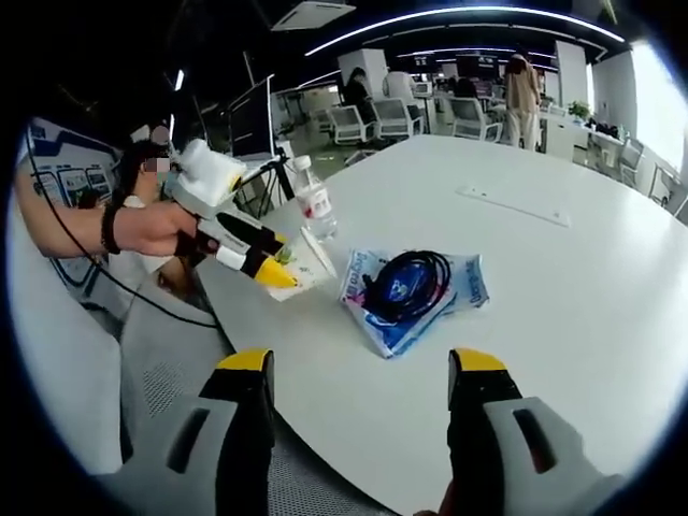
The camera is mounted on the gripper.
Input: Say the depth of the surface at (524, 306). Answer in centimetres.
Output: 24.4 centimetres
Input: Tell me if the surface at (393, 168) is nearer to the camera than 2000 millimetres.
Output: yes
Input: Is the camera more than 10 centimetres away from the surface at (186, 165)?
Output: yes
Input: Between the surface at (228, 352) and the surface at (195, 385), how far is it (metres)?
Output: 0.088 metres
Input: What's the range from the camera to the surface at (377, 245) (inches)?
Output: 16.4 inches
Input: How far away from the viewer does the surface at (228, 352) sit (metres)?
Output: 0.296 metres
